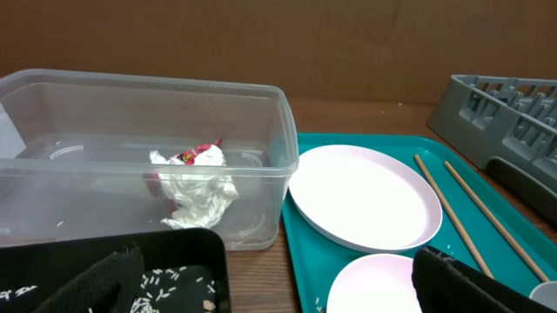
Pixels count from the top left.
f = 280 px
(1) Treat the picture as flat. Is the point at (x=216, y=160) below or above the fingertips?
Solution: Above
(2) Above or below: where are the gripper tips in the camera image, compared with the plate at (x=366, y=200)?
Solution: Below
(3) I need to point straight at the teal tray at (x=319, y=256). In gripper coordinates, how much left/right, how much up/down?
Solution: Right: 1.6 in; down: 5.7 in
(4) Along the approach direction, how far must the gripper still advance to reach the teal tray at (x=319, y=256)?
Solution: 5.6 in
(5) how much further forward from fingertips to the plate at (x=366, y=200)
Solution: 8.9 in
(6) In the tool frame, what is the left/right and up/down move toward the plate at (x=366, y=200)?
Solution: Right: 4.3 in; down: 5.2 in
